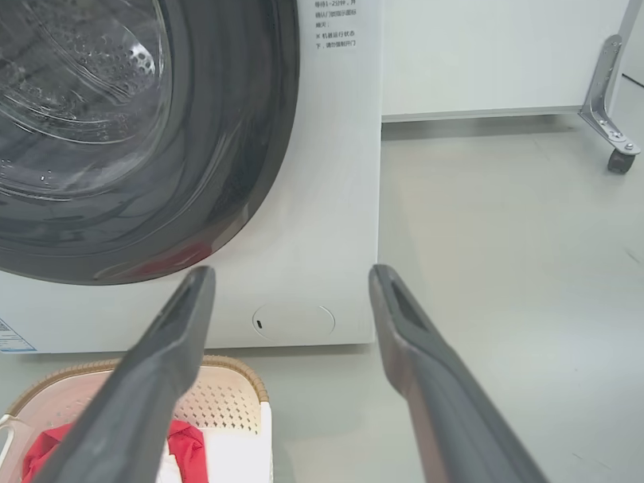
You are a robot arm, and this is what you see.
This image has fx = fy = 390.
Question: From the camera, how far is the spot at pixel column 549, row 72? Use m. Number only.
Answer: 0.913

Question: What's the range from the camera to the spot at pixel column 439, row 168? Use m. Number only.
Answer: 0.969

Question: Give me the depth of the spot at pixel column 79, row 239. Use m. Number only.
Answer: 0.394

